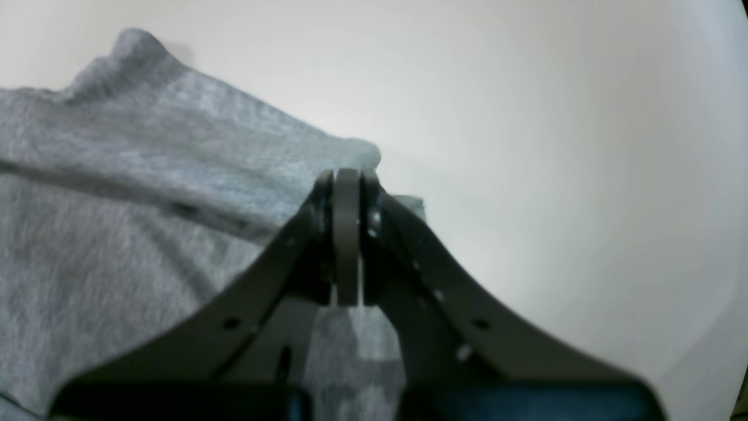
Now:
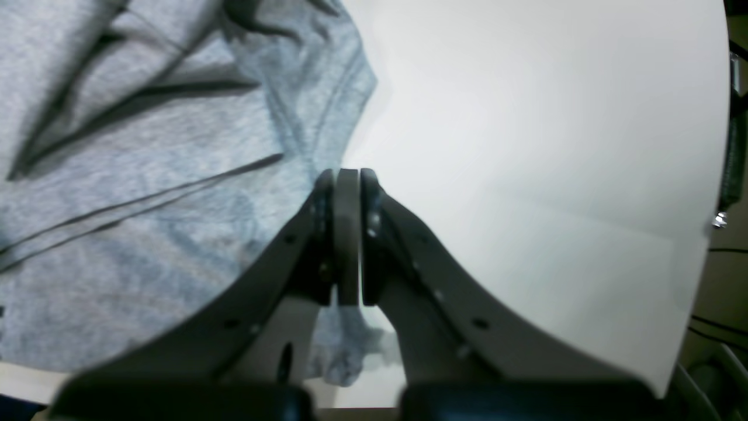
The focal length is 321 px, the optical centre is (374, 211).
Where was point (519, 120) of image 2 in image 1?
out of view
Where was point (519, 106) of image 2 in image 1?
out of view
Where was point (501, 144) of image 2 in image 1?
out of view
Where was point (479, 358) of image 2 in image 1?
on the gripper
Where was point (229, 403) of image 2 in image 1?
on the gripper
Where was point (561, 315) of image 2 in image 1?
out of view
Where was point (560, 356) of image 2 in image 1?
on the gripper
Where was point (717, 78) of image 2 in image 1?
out of view
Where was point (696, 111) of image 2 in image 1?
out of view
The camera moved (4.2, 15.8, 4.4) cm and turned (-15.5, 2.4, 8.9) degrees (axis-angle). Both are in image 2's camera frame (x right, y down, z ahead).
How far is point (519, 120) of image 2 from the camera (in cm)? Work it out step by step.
Same point in image 1: out of view, so can't triangulate
Depth by eye ~ 23.4 cm
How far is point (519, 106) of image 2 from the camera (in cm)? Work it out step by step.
Same point in image 1: out of view, so can't triangulate
Depth by eye ~ 23.3 cm
